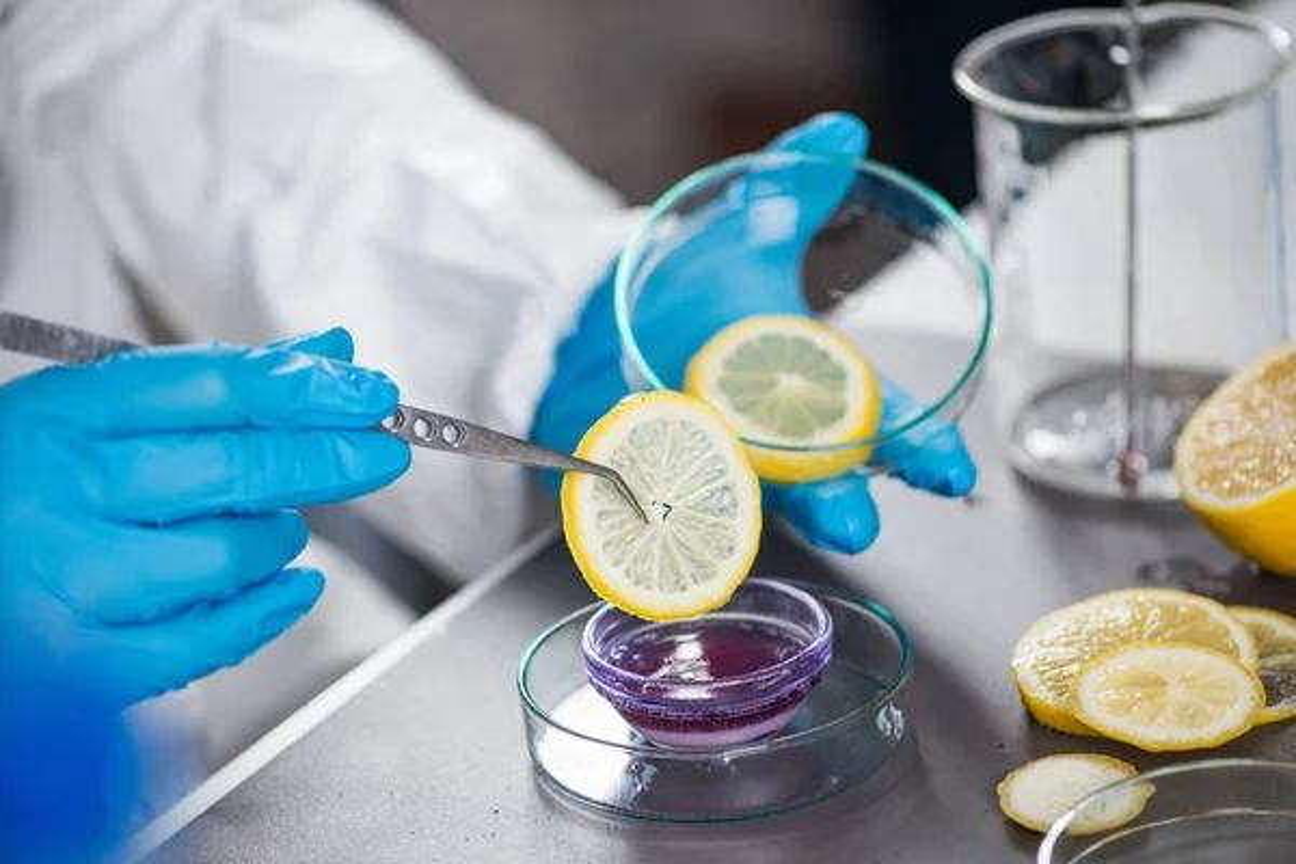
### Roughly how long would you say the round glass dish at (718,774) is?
around 9.5cm

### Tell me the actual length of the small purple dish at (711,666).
around 6.2cm

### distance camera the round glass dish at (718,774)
around 65.9cm

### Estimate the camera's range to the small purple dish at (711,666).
around 68.3cm

